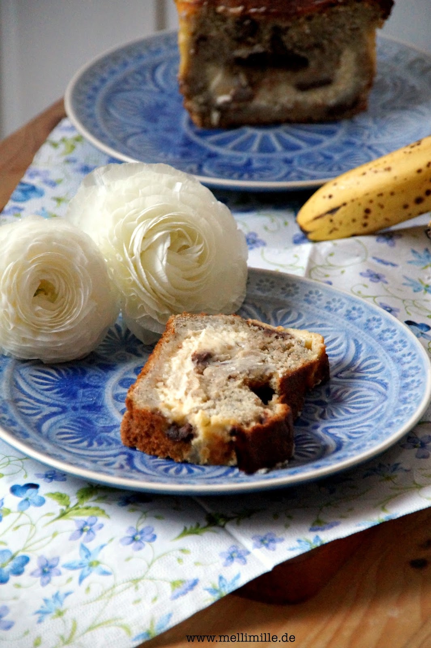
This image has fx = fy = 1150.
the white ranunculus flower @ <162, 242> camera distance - 49.0 centimeters.
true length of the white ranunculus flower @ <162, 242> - 8.5 centimeters.
